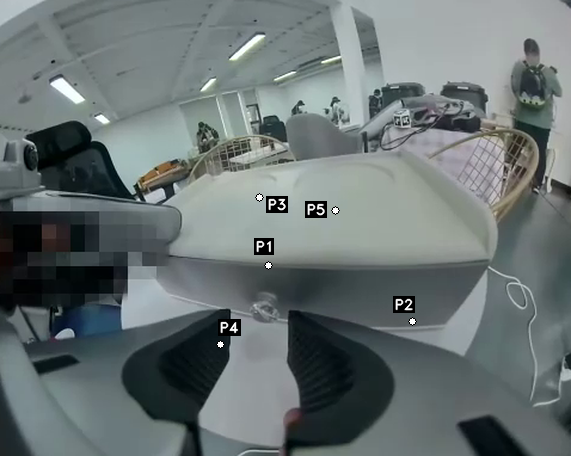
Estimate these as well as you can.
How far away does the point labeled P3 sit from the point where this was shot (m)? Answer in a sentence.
It's roughly 0.143 m from the lens.
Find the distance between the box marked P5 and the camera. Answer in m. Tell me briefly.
Somewhere near 0.122 m.
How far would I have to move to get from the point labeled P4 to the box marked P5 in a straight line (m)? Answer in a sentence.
That's roughly 0.107 m.
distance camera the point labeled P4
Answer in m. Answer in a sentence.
That's 0.082 m.
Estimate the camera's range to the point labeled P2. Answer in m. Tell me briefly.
Close to 0.098 m.
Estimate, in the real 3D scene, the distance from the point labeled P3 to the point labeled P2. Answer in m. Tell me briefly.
Around 0.140 m, point to point.
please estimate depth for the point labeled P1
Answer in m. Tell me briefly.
Around 0.106 m.
